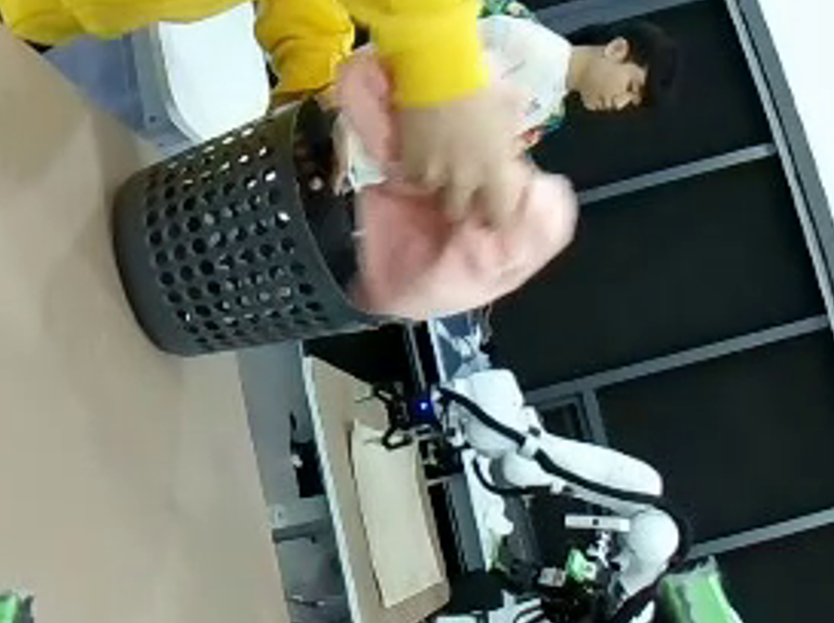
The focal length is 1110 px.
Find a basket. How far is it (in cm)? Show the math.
Pixel: (236, 230)
Endpoints: (212, 141), (260, 343)
Size in the image = √((260 - 212)² + (343 - 141)²) = 208 px
Real size ≈ 19.6 cm
Depth = focal length · real size / size in the image = 1110 · 19.6 / 208 = 104.6 cm
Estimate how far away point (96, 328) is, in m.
0.932
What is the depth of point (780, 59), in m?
4.180
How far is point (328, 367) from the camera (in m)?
2.241
